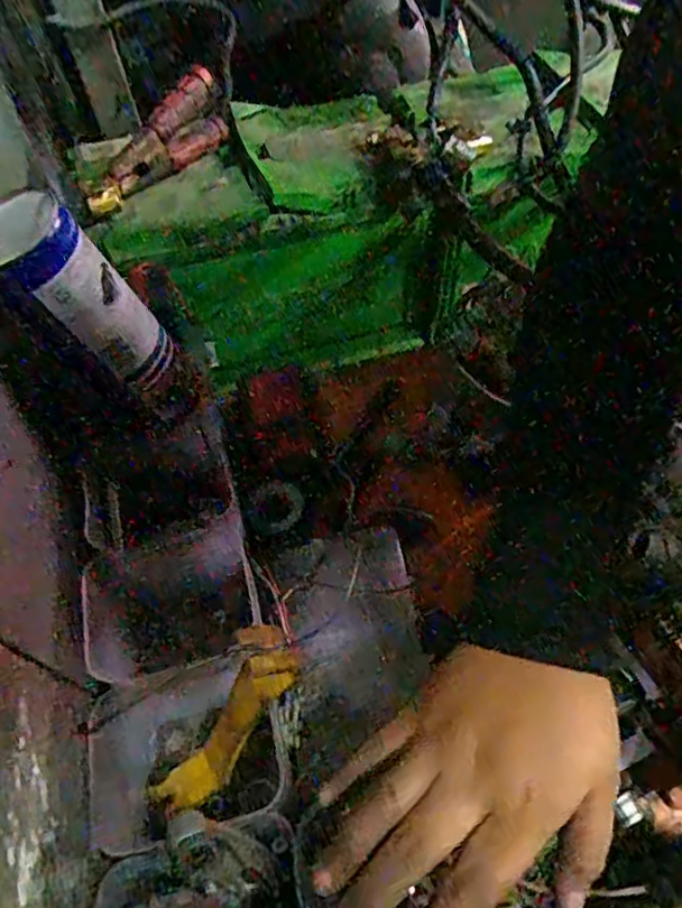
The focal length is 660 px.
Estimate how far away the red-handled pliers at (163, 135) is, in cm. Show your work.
Opposite edges: (216, 83), (97, 219)
Actual size parallel to the image plane ≈ 14.6 cm
Apparent size = √((216 − 97)² + (219 − 83)²) = 181 px
Distance = focal length × actual size ÷ apparent size = 660 × 14.6 ÷ 181 = 53.2 cm
